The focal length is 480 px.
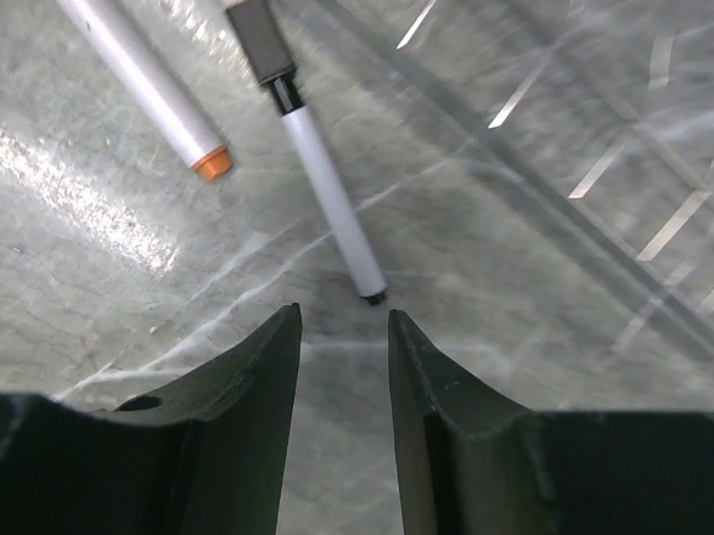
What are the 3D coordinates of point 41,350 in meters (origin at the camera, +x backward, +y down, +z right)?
(-0.162, 0.028, -0.107)

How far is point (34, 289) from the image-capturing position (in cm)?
15.6

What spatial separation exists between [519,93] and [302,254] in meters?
0.10

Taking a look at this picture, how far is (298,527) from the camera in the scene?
7.76 inches

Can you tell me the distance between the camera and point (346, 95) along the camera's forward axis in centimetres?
15.7

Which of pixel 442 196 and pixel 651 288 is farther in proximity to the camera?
pixel 651 288

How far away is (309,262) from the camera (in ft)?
0.56

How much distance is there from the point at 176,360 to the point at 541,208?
14.5 centimetres

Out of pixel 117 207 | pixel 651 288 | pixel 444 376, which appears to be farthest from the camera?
pixel 651 288

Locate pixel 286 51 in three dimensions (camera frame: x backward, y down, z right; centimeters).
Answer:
(-14.1, -6.5, -2.1)

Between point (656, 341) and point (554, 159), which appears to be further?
point (656, 341)

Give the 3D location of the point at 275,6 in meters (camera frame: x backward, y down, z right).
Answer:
(-0.147, -0.081, -0.025)

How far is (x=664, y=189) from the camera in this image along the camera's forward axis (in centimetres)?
18.5

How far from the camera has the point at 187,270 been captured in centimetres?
16.3

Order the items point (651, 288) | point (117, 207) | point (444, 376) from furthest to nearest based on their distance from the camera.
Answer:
point (651, 288)
point (117, 207)
point (444, 376)

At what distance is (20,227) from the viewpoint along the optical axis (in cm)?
15.1

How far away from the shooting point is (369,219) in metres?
0.17

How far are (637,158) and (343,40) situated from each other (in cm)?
12.0

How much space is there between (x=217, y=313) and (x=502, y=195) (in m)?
0.11

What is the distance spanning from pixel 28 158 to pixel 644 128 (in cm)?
21.4

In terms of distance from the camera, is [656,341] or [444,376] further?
[656,341]

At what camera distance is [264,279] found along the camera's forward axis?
0.17 meters

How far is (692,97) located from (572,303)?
9.0 centimetres
